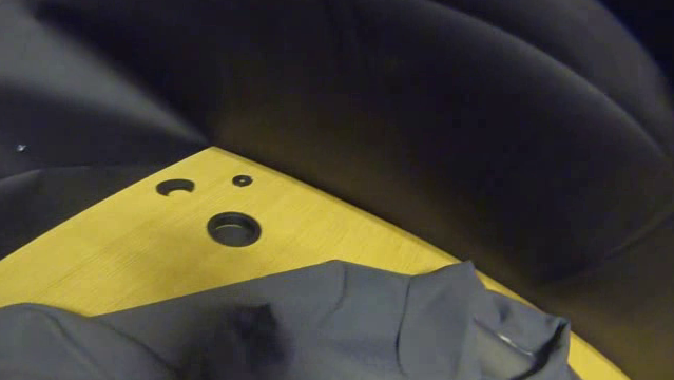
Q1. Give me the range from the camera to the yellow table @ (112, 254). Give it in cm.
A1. Roughly 24.1 cm.

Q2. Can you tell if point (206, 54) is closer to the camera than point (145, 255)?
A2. No.

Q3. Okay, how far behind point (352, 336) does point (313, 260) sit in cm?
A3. Roughly 7.6 cm.

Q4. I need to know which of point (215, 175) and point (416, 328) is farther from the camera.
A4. Point (215, 175).

